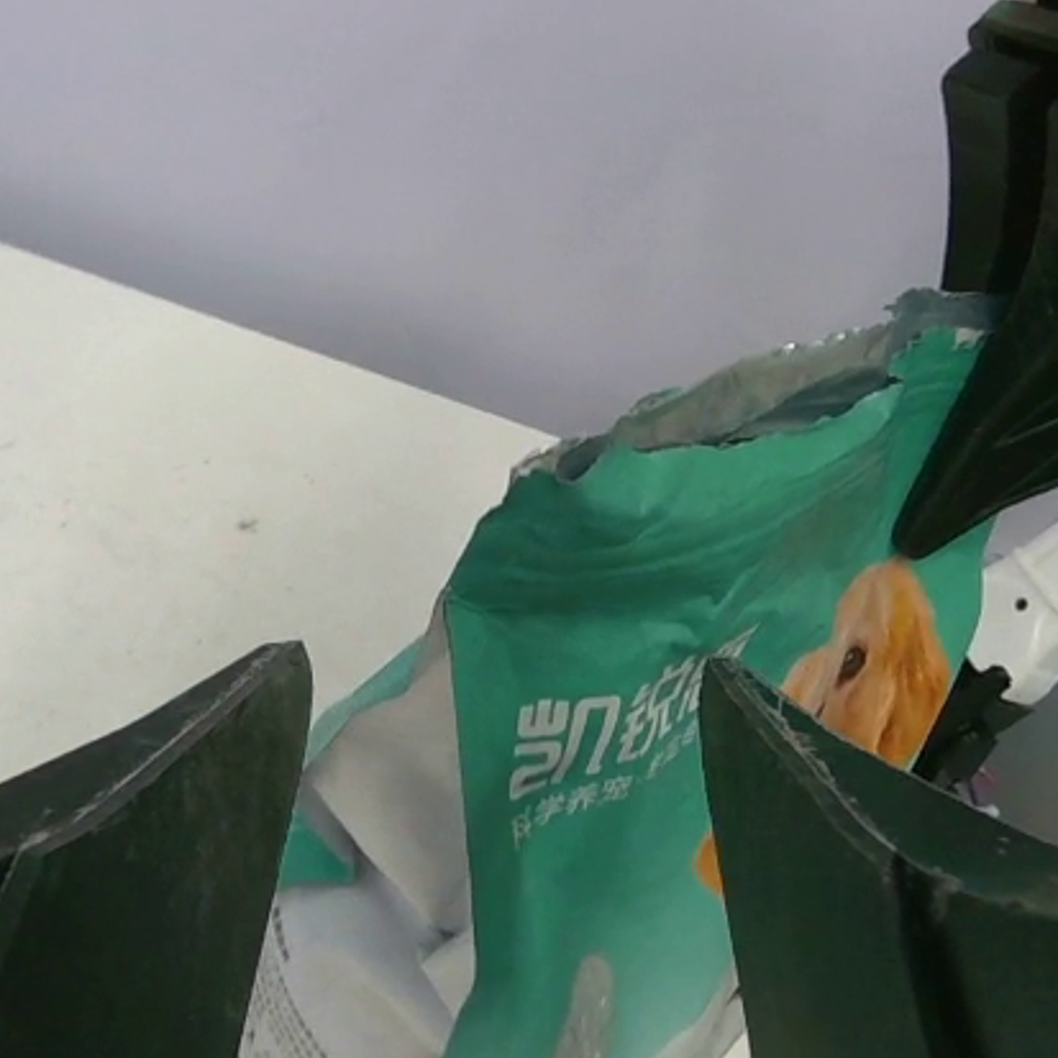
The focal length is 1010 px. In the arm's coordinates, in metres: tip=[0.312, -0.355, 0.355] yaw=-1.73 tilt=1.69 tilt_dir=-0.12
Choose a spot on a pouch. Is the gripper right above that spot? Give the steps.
Pouch: at (667, 700)
Spot straight below the gripper: (457, 753)
Error right in the picture ~ 0.037 m
Error up in the picture ~ 0.017 m
Picture right, in the arm's axes = (cos(yaw), sin(yaw)) = (cos(-1.73), sin(-1.73)) = (-0.159, -0.987)
Picture up, in the arm's axes = (-sin(yaw), cos(yaw)) = (0.987, -0.159)
Move = error right * picture right + error up * picture up = 0.037 * (-0.159, -0.987) + 0.017 * (0.987, -0.159) = (0.011, -0.039) m
Goal = tip + move = (0.312, -0.355) + (0.011, -0.039) = (0.323, -0.394) m
Distance to move = sqrt(0.011**2 + (-0.039)**2) = 0.041 m
Lined up (within 0.02 m)? 0.041 >= 0.02, so no
